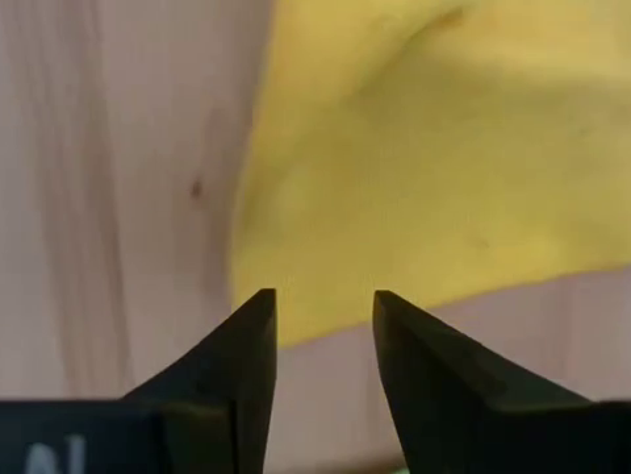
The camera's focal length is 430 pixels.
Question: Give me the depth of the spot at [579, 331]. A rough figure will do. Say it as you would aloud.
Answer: twenty centimetres

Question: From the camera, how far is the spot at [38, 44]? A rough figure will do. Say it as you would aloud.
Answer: fourteen centimetres

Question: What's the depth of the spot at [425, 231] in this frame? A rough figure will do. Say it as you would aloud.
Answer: eighteen centimetres

